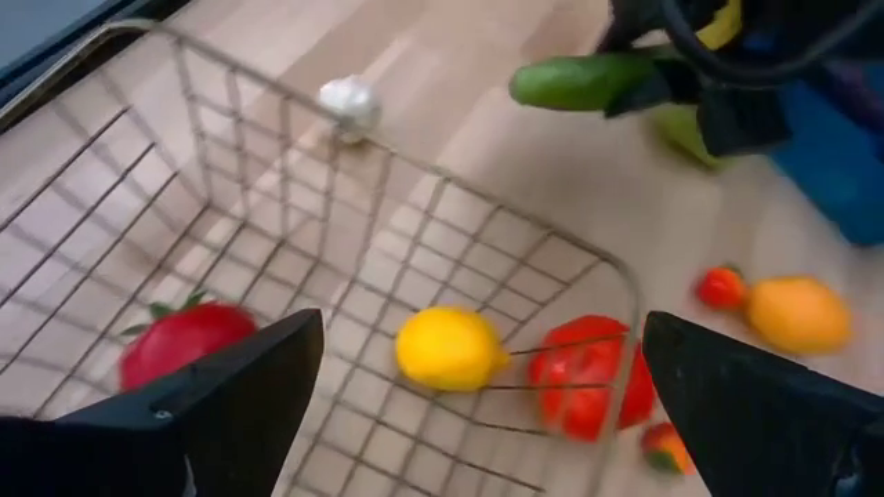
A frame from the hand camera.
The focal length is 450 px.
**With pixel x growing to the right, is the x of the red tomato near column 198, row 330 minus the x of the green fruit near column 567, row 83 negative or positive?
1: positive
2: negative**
2

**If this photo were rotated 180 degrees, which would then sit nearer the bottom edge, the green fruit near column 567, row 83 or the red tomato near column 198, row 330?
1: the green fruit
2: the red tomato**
1

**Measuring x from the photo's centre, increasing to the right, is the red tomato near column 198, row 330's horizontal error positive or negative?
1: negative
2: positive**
1

